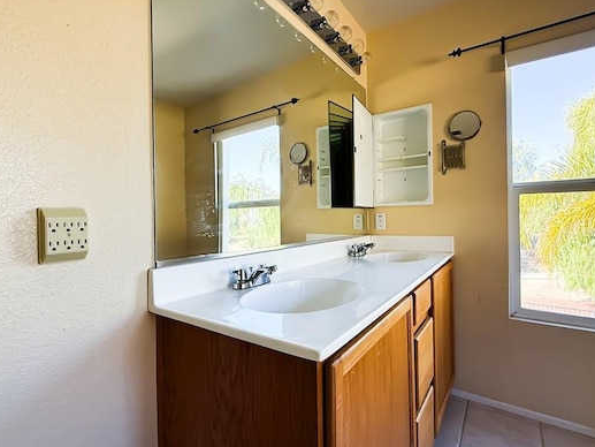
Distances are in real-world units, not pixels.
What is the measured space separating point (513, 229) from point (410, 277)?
3.14 feet

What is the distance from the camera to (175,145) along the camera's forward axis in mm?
963

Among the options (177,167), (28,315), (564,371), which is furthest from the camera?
(564,371)

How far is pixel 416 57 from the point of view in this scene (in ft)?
6.26

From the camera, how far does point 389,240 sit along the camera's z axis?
6.71 feet

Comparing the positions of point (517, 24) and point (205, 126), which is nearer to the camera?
point (205, 126)

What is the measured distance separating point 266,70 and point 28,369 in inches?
50.8

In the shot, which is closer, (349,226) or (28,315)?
(28,315)

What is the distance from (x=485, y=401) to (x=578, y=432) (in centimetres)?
41

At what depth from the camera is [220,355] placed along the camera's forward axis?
74cm

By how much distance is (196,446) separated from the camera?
2.68 ft

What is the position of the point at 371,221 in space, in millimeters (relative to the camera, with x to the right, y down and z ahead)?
(569, -15, 2157)

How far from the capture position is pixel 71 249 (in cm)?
72

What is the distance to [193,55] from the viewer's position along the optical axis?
3.40ft

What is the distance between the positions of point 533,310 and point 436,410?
2.71 ft

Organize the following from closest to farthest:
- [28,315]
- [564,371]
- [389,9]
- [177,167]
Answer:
[28,315]
[177,167]
[564,371]
[389,9]

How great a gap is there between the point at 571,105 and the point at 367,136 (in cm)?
112

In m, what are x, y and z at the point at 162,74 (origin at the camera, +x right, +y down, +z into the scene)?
(-0.41, -0.46, 0.92)

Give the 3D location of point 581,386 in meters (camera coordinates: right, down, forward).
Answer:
(1.47, 0.84, 1.41)

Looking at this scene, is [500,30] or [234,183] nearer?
[234,183]

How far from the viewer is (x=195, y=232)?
3.36ft

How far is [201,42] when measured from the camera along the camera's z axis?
1.07 m

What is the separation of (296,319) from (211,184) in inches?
24.6
